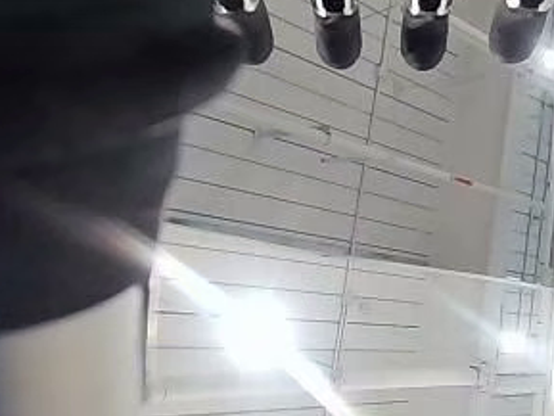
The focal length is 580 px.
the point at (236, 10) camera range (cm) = 15
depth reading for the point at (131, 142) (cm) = 7
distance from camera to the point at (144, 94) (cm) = 6
